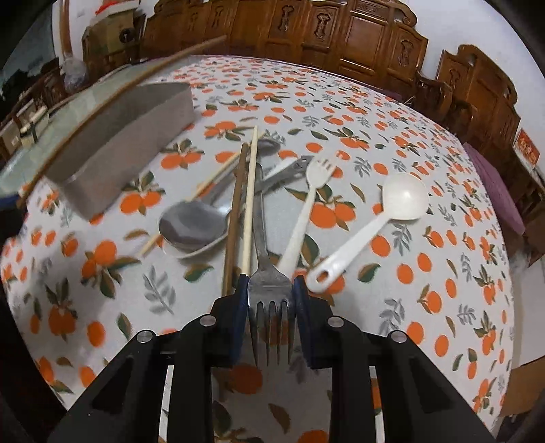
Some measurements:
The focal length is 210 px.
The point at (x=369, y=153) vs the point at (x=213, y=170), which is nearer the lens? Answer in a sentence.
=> Of the two, the point at (x=369, y=153) and the point at (x=213, y=170), the one nearest the camera is the point at (x=213, y=170).
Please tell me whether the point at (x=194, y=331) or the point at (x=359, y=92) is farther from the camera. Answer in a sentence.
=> In terms of distance to the camera, between the point at (x=194, y=331) and the point at (x=359, y=92) the larger belongs to the point at (x=359, y=92).
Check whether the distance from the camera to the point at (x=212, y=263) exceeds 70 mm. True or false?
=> True
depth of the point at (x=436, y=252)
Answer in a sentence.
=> The distance between the lens and the point at (x=436, y=252) is 168 mm.
